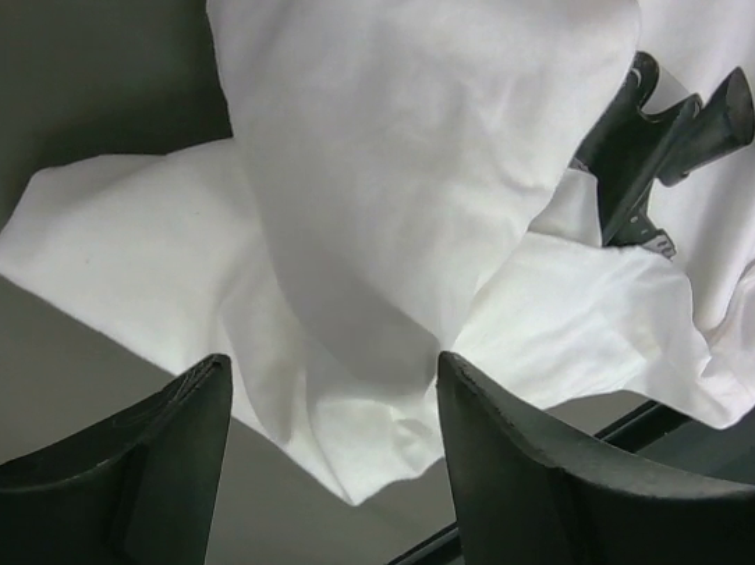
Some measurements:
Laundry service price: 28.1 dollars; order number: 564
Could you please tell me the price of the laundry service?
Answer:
The laundry service costs 28.1 dollars.
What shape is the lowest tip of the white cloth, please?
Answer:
A pointed corner
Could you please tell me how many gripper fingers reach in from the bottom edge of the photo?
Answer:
Two gripper fingers reach in from the bottom edge.
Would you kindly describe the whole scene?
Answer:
A large piece of white fabric hangs or lies in loose folds across the view, over a grey background. Two dark gripper fingers are at the bottom, close to the lower part of the fabric. On the right, a black mechanical-looking object is partly hidden by the cloth.
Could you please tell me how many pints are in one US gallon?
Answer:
Eight pints
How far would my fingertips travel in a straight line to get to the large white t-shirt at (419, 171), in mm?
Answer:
57 millimetres
